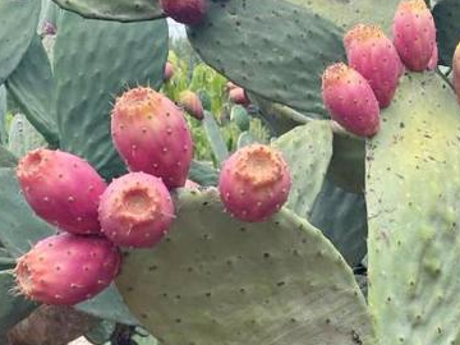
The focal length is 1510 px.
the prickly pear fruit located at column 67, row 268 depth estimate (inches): 39.7
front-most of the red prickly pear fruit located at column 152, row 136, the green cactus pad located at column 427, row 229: red prickly pear fruit
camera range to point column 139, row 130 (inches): 39.6
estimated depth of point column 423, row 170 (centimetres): 130.8
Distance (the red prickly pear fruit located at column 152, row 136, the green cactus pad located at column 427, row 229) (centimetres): 34.1
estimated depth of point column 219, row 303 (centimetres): 113.9
